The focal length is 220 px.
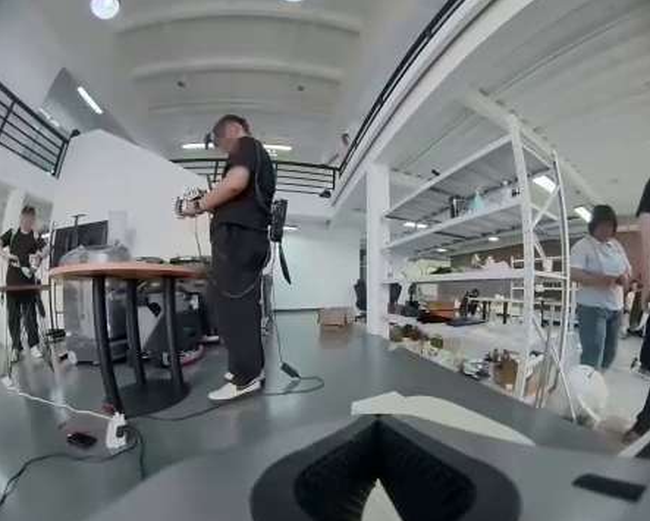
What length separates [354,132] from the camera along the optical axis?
19.581 ft

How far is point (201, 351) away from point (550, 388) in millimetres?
3022

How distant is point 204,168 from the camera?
17.612ft

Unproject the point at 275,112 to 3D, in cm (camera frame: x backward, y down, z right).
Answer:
(-622.0, -433.5, -157.0)

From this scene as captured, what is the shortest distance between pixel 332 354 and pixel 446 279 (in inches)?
49.59

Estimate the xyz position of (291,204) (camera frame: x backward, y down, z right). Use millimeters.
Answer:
(-5234, -1283, -784)

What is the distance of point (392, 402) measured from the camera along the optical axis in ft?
1.129

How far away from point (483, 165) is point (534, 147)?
15.79 inches

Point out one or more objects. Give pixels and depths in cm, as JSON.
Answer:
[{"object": "bin lid", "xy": [459, 419], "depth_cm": 24.9}]

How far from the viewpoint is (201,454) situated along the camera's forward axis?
0.644 metres

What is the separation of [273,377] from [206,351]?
113.1 centimetres

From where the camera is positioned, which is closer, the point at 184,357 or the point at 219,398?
the point at 219,398

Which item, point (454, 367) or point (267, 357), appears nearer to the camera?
point (454, 367)

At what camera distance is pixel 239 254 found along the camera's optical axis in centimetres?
119.6

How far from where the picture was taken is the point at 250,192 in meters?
1.243

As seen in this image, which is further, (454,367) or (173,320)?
(454,367)

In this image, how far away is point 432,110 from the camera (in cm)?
191.6

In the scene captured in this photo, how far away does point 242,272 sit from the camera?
1204mm
